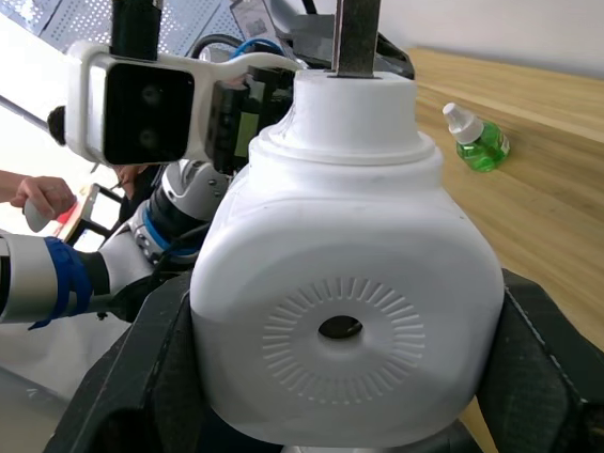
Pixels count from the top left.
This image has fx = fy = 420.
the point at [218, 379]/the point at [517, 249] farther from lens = point at [517, 249]
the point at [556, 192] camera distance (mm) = 357
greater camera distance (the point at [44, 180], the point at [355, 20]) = point at [44, 180]
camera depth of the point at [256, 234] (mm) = 68
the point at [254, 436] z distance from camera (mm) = 86
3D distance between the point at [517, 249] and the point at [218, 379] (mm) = 343
